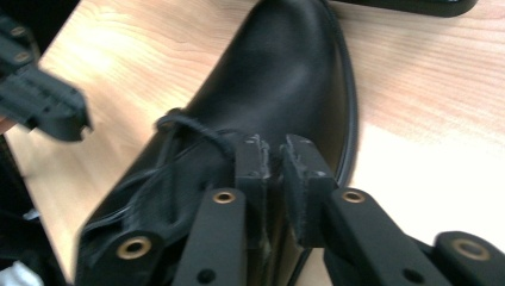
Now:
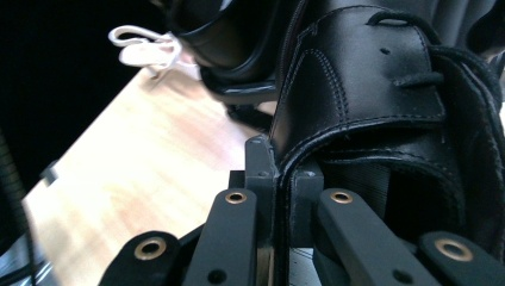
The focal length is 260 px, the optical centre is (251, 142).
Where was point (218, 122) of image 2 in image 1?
out of view
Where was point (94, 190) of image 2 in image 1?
hidden
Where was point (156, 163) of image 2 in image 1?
[120, 51]
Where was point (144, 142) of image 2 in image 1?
[110, 32]
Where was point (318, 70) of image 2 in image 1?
moved
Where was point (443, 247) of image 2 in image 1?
on the gripper
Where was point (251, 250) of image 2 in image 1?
on the gripper
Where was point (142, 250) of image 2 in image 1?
on the gripper
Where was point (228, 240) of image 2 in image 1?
on the gripper
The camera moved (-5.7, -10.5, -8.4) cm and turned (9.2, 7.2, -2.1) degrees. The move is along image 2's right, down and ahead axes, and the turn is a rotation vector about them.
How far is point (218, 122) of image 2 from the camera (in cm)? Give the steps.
Match in image 1: out of view, so can't triangulate
Depth by eye: about 40.6 cm
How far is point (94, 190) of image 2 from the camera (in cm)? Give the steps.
Match in image 1: hidden, so can't triangulate
Depth by eye: about 42.6 cm
